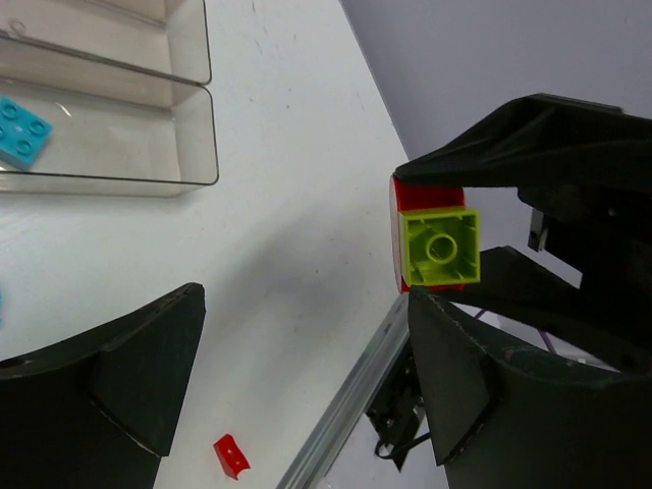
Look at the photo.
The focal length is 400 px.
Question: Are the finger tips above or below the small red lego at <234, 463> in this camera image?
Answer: Above.

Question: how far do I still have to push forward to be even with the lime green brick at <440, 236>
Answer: 3.3 centimetres.

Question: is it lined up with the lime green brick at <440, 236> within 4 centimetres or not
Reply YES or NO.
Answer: NO.

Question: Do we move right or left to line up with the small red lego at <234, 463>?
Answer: Left.

